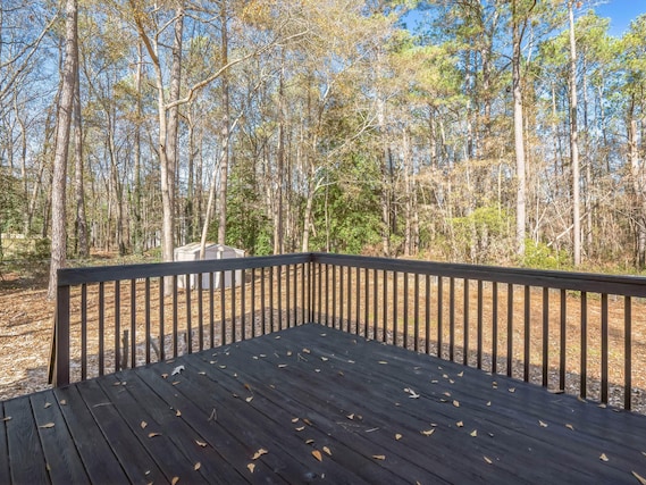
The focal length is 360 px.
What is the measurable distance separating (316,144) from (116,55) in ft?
19.3

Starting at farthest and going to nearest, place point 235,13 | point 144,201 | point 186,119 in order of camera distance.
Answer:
point 144,201 > point 186,119 > point 235,13

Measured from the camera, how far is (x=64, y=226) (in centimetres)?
705

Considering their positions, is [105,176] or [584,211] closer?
[584,211]

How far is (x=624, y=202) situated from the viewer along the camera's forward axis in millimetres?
10181

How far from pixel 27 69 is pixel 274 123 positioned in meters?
8.24

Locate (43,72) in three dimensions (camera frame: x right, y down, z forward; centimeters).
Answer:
(-971, -592, 1231)

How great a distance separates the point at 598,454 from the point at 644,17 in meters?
13.0

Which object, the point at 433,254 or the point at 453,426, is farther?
the point at 433,254

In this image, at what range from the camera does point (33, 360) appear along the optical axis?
444cm

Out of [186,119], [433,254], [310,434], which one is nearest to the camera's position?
[310,434]

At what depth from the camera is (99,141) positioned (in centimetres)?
1856

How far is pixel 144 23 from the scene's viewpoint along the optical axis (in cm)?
661

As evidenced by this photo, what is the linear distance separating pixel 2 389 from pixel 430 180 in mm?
10554

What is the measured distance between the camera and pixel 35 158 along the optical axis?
43.0 ft

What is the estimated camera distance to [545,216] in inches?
464

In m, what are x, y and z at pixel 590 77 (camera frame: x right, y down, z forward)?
(9.90, -6.09, 13.40)

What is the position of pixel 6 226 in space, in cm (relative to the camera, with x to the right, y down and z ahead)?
(-733, -37, 818)

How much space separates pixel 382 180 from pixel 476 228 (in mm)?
6041

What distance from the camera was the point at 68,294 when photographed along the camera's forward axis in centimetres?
257

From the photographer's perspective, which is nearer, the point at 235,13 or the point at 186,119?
the point at 235,13

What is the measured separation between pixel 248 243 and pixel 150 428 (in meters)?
14.5

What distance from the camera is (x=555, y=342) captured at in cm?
560
